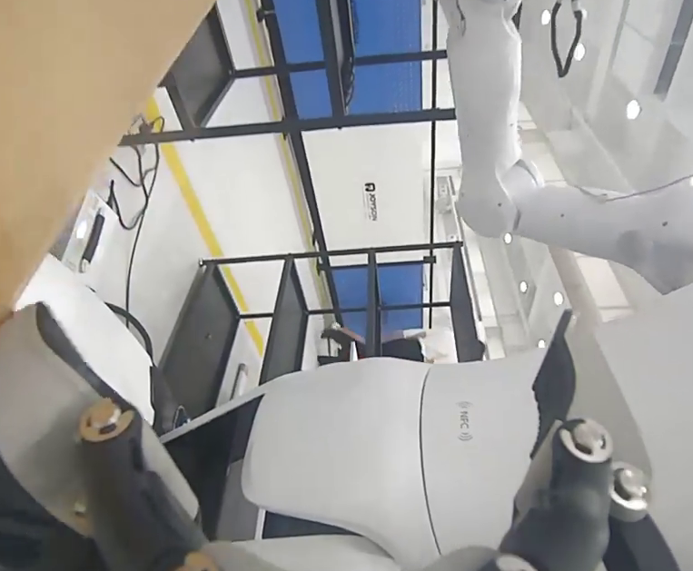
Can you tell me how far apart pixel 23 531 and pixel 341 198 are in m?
3.281

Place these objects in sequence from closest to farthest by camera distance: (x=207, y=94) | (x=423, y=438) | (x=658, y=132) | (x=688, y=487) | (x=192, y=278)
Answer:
(x=688, y=487) < (x=423, y=438) < (x=207, y=94) < (x=192, y=278) < (x=658, y=132)

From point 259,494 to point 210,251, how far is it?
165.8cm

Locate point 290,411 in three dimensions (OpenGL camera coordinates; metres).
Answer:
(-0.059, -0.133, -0.455)

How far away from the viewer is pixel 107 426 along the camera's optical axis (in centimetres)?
8.0

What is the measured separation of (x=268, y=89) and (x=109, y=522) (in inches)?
125.90

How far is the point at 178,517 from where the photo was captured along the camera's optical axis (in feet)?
0.238

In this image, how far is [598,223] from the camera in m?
0.548

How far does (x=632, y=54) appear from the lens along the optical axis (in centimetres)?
447.3

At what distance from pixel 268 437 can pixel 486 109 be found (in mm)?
449

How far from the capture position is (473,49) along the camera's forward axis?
47.8cm

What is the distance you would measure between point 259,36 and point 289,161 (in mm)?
836

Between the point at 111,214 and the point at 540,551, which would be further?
the point at 111,214

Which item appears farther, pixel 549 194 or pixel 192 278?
pixel 192 278

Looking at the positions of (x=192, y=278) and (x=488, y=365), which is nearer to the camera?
(x=488, y=365)

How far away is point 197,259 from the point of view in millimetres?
1826

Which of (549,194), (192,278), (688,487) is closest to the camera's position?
(688,487)

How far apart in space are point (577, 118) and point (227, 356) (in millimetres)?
5017

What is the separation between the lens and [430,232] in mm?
3841

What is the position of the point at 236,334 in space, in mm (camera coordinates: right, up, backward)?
(-528, -236, -2088)

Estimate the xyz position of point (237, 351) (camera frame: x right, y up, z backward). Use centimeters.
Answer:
(-53.5, -32.6, -213.1)

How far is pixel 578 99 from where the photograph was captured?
499.4 cm

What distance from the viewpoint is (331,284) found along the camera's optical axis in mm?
3636
